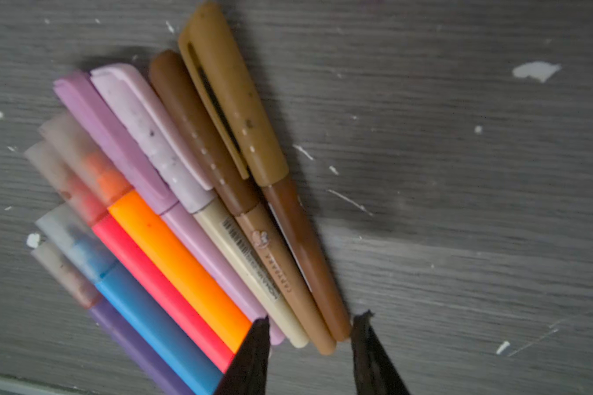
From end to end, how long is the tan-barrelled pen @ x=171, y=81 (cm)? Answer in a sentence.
Along its longest axis, the tan-barrelled pen @ x=171, y=81 measures 13.7 cm.

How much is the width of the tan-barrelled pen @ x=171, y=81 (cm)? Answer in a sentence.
In reality, the tan-barrelled pen @ x=171, y=81 is 1.2 cm wide.

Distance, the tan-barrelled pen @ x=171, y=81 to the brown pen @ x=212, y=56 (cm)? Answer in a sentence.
Between the tan-barrelled pen @ x=171, y=81 and the brown pen @ x=212, y=56, the distance is 1.7 cm.

